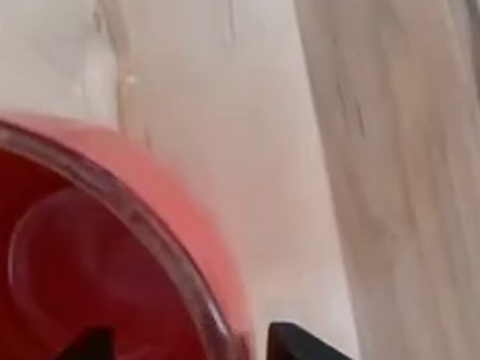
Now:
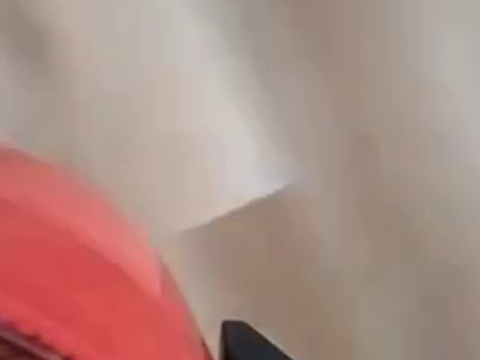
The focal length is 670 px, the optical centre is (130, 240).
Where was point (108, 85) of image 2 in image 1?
out of view
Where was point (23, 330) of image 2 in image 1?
moved
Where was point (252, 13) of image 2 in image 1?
out of view
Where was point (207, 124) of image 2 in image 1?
out of view
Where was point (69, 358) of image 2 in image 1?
moved
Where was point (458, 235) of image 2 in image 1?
out of view
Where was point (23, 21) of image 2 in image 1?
out of view
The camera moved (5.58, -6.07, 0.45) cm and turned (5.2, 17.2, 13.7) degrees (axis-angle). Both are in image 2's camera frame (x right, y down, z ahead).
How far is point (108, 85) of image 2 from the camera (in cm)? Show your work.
In image 1: out of view, so can't triangulate
Depth by eye ≈ 18.0 cm
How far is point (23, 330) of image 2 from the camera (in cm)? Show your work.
In image 1: it moved, so can't triangulate
Depth by eye ≈ 5.6 cm
